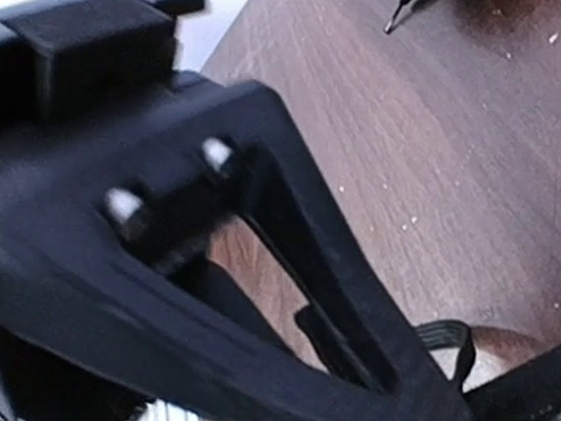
Which one is closer up, point [116, 214] or point [542, 87]?
=> Point [116, 214].
Figure out whether point [149, 242] or point [354, 179] is nearer the camera.
=> Point [149, 242].
What depth would a depth sensor at the camera report for point [114, 114] in centimeters?
=> 9.3 cm.
How far is point [392, 405] from where the picture was taken in centimeters?
=> 7.8 cm.
